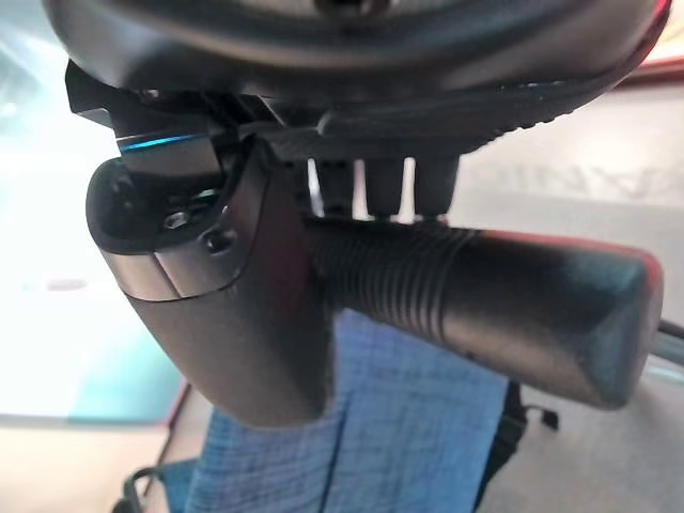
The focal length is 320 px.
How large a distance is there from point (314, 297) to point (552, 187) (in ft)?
3.017

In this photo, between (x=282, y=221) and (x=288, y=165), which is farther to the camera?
(x=288, y=165)

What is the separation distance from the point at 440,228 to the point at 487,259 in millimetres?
16

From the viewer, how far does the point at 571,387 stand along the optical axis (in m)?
0.060

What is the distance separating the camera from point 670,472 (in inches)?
19.83

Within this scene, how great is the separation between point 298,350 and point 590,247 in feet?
0.216

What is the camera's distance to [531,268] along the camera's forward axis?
0.063 meters

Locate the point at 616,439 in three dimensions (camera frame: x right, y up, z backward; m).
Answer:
(0.490, -0.308, -0.571)

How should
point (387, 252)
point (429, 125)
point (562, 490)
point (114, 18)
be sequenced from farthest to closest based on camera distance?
1. point (562, 490)
2. point (387, 252)
3. point (429, 125)
4. point (114, 18)

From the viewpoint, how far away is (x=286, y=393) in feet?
0.270

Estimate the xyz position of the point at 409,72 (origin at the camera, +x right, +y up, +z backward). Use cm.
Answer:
(1.0, 2.9, -4.7)

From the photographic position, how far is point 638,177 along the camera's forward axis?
672mm

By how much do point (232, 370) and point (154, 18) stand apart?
64mm

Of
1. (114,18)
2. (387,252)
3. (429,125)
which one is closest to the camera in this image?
(114,18)

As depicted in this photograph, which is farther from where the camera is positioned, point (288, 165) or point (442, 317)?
point (288, 165)

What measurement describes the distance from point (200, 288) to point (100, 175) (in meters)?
0.030

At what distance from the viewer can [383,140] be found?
2.90 inches

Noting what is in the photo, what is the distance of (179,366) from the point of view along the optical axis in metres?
0.074

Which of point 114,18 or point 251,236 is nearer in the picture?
point 114,18

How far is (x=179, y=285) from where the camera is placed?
0.190ft

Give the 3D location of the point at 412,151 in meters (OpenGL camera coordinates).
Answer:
(0.018, 0.029, -0.080)

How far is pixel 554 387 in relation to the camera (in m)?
0.063

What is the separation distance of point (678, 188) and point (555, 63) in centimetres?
84.9
